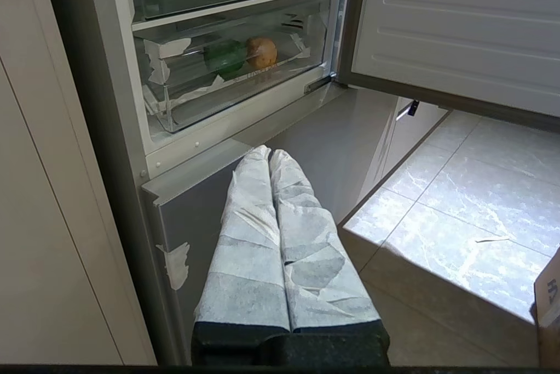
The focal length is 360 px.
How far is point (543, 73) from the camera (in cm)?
57.1
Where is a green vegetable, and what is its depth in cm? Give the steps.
Pixel: (226, 54)
Endpoints: (225, 40), (225, 79)
Apparent size = 79 − 40 = 39 px
Actual size ≈ 7.0 cm
Depth = focal length × actual size / apparent size = 360 × 7.0 / 39 = 64.6 cm
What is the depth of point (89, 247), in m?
0.578
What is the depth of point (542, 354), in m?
1.091
